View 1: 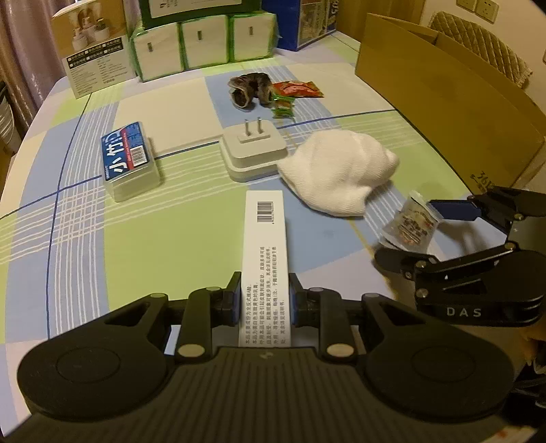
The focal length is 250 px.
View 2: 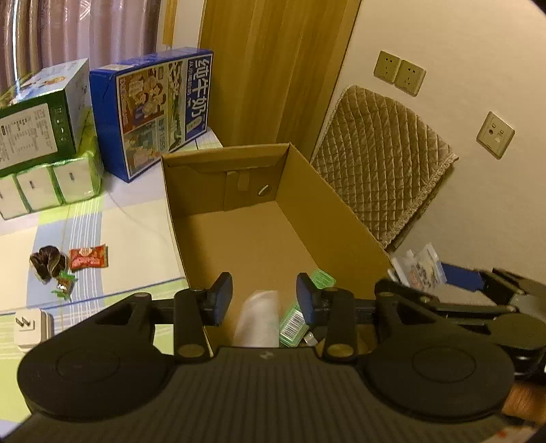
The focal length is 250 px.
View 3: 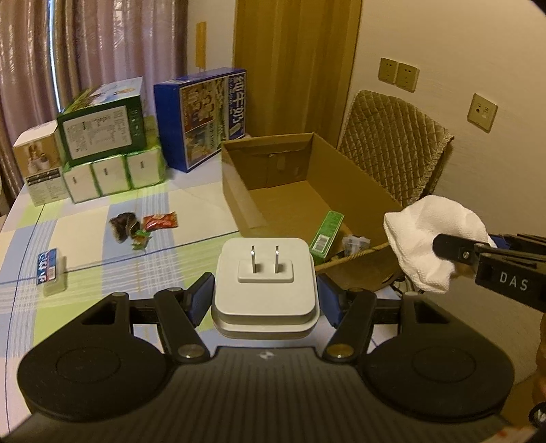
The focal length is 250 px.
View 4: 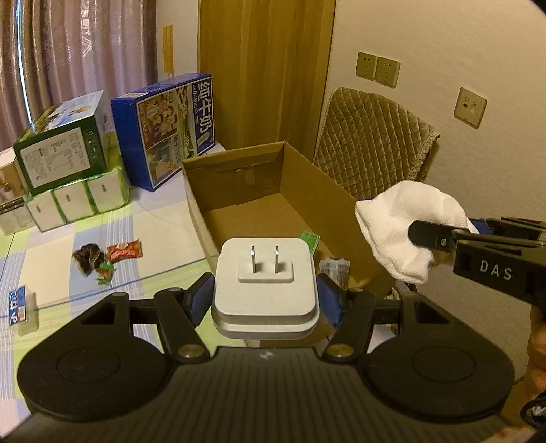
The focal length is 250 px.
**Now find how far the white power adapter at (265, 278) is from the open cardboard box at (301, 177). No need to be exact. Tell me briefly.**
Around 37 cm.

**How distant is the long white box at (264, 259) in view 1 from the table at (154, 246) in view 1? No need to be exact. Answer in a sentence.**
I'd say 11 cm.

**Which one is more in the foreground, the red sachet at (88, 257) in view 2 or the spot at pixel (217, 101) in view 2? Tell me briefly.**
Closer: the red sachet at (88, 257) in view 2

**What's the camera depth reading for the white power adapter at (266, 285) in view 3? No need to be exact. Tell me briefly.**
Roughly 13 cm.

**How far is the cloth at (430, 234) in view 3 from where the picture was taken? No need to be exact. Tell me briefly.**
19 cm from the camera.

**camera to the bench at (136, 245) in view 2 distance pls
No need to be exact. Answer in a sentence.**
The camera is 37 cm from the bench at (136, 245) in view 2.

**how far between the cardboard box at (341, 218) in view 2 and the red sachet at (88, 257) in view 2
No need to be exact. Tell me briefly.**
38 cm

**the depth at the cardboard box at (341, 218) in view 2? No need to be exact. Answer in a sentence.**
I'd say 33 cm.

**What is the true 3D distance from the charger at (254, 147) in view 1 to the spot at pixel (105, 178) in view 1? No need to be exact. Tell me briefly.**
Close to 15 cm.

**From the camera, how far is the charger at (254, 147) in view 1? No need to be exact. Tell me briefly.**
Somewhere near 24 cm.

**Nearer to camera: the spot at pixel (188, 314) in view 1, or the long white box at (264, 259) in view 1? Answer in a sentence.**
That's the spot at pixel (188, 314) in view 1.

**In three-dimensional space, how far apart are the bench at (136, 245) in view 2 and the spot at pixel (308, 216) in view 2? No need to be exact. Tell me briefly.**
Around 28 cm, point to point.

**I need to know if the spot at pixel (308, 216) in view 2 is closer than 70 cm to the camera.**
yep

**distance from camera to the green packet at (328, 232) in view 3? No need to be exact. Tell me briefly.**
Depth: 41 cm.

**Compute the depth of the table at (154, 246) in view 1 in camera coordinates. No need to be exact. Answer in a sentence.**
The table at (154, 246) in view 1 sits about 20 cm away.

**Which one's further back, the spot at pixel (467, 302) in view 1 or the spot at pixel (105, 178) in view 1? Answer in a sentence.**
It would be the spot at pixel (105, 178) in view 1.

